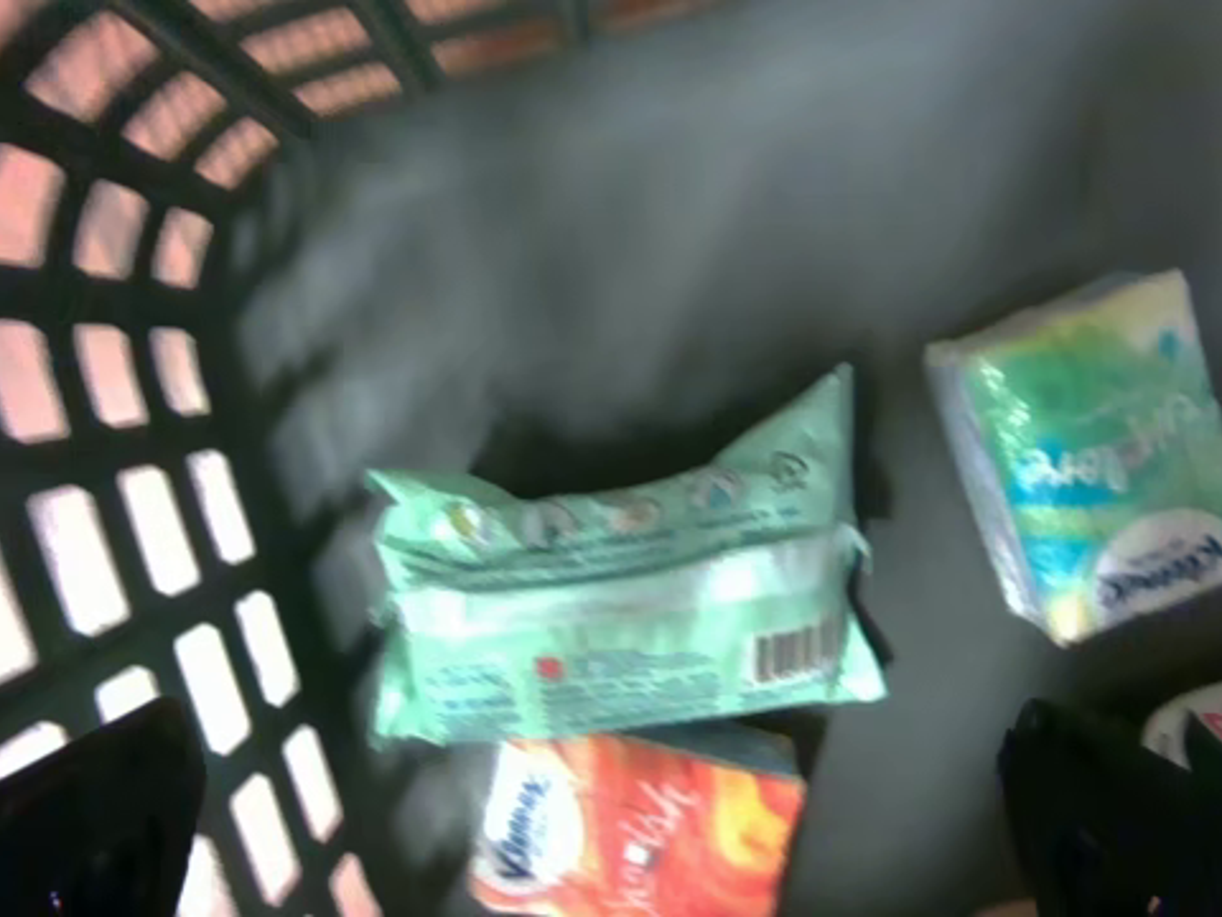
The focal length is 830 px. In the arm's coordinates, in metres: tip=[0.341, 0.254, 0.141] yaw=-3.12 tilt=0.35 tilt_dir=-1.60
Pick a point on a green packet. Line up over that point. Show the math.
Green packet: pixel (619, 610)
Going straight down, the gripper lands at: (581, 574)
Gap right in the picture ~ 0.009 m
Gap up in the picture ~ -0.008 m
Picture right, in the arm's axes = (cos(yaw), sin(yaw)) = (cos(-3.12), sin(-3.12)) = (-1.000, -0.022)
Picture up, in the arm's axes = (-sin(yaw), cos(yaw)) = (0.022, -1.000)
Move = gap right * picture right + gap up * picture up = 0.009 * (-1.000, -0.022) + (-0.008) * (0.022, -1.000) = (-0.009, 0.008) m
Target = tip + move = (0.341, 0.254) + (-0.009, 0.008) = (0.332, 0.262) m
Length of the move = sqrt((-0.009)**2 + 0.008**2) = 0.012 m
Lined up before moving (within 0.02 m)? 0.012 < 0.02, so yes
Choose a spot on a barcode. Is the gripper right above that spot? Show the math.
Barcode: pixel (800, 650)
Going straight down, the gripper lands at: (581, 574)
Gap right in the picture ~ 0.051 m
Gap up in the picture ~ -0.019 m
Picture right, in the arm's axes = (cos(yaw), sin(yaw)) = (cos(-3.12), sin(-3.12)) = (-1.000, -0.022)
Picture up, in the arm's axes = (-sin(yaw), cos(yaw)) = (0.022, -1.000)
Move = gap right * picture right + gap up * picture up = 0.051 * (-1.000, -0.022) + (-0.019) * (0.022, -1.000) = (-0.051, 0.018) m
Target = tip + move = (0.341, 0.254) + (-0.051, 0.018) = (0.290, 0.272) m
Length of the move = sqrt((-0.051)**2 + 0.018**2) = 0.054 m
Lined up (within 0.02 m)? 0.054 >= 0.02, so no
